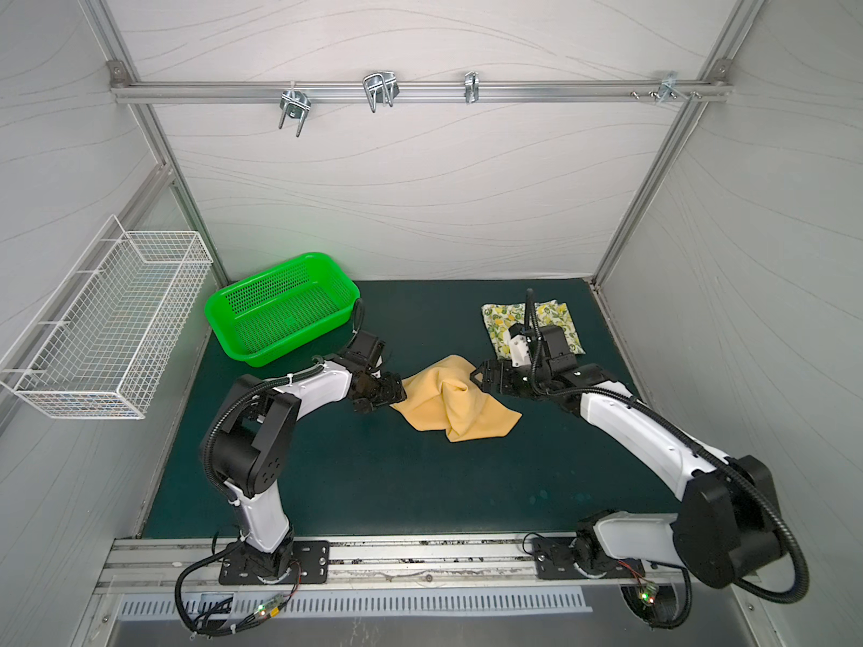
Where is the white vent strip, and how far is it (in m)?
(556, 600), 0.717 m
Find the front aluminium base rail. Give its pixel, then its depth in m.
(395, 566), 0.755 m
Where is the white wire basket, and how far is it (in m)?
(128, 299), 0.765 m
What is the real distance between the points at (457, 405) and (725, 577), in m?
0.49
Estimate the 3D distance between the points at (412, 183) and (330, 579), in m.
0.89
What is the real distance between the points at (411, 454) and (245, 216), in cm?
76.3
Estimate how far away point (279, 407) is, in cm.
49.6
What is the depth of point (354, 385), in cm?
71.5
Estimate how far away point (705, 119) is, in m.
0.87
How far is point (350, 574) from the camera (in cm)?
73.9
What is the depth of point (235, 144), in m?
0.93
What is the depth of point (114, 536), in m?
0.78
